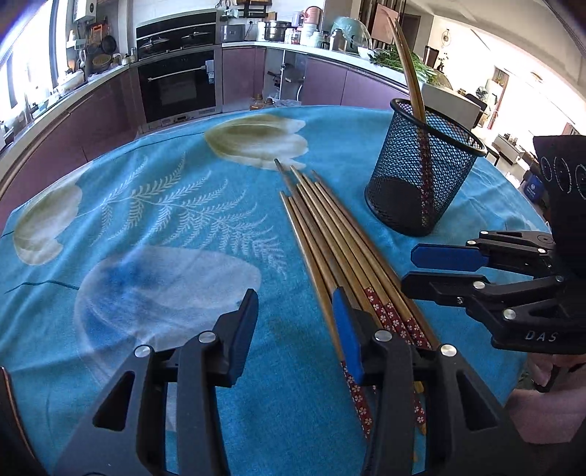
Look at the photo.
[request] What depth does the camera see the round table located at (146, 220) at? Report lengths in centimetres. Roughly is fine. Return JSON.
[reply] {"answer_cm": 16}
[request] Find the distance between the oven located at (180, 84) and the camera. Report lengths in centimetres. Roughly is fine. Return JSON.
[reply] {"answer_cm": 160}
[request] Need to know how much deeper the spot at (192, 108) is than the spot at (425, 71). Report lengths in centimetres. Roughly is fine. Return JSON.
[reply] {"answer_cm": 129}
[request] For this image, determine the depth of the spot at (408, 65). Report lengths in centimetres. Roughly is fine. Return JSON.
[reply] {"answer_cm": 14}
[request] what depth is the spot at (457, 160) at
Report lengths in centimetres. Roughly is fine. Return JSON.
[reply] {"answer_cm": 12}
